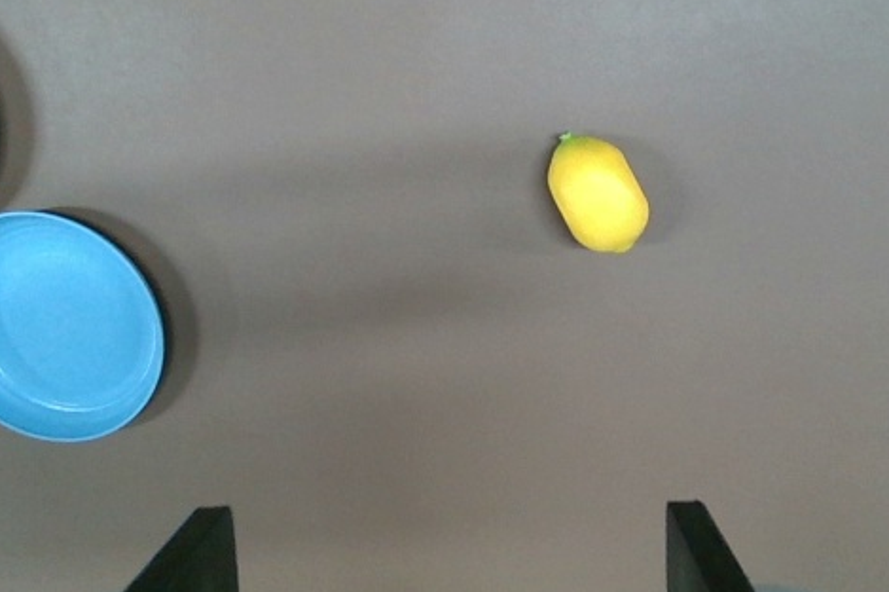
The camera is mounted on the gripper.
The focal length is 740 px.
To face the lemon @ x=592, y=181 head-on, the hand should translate 7.4 centimetres to the right and 6.4 centimetres up.
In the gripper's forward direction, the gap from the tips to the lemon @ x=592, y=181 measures 33.4 centimetres.
